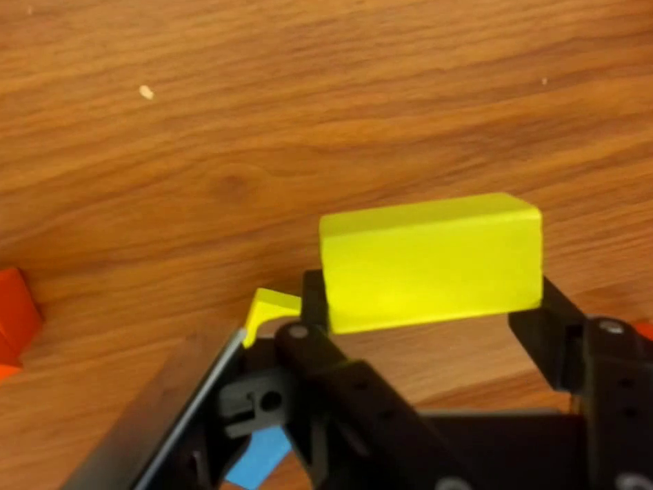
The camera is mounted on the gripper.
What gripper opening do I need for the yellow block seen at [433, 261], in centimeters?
3.4 centimeters

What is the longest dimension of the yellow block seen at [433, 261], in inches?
2.3 inches

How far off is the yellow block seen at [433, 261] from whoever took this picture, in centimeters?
13.7 centimeters

